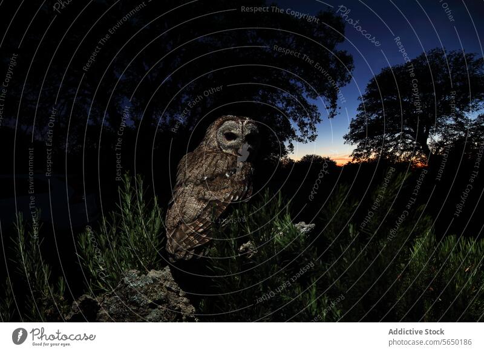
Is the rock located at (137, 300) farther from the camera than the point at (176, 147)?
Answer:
No
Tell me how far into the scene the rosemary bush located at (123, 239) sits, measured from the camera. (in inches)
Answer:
43.0 in
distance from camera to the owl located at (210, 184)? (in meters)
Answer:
1.212 m
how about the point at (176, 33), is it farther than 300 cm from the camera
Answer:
No
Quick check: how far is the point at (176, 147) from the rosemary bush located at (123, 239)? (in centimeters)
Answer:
29.3 cm
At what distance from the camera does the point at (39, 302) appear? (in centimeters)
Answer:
107.2 cm
